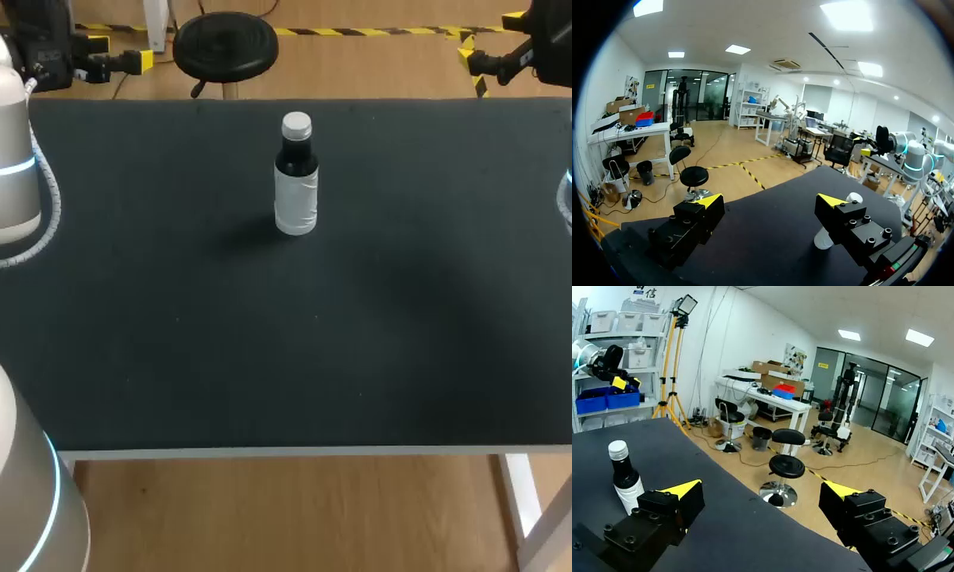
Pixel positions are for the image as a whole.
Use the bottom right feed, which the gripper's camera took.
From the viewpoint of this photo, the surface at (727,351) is 2.68 m away.
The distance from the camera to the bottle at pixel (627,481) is 0.22 m.
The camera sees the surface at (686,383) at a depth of 2.33 m.
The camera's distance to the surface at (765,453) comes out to 2.19 m.
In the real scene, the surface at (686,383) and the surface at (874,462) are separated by 3.44 m, point to point.
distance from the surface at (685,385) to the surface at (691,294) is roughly 1.50 m
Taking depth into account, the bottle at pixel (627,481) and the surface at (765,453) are 2.00 m apart.
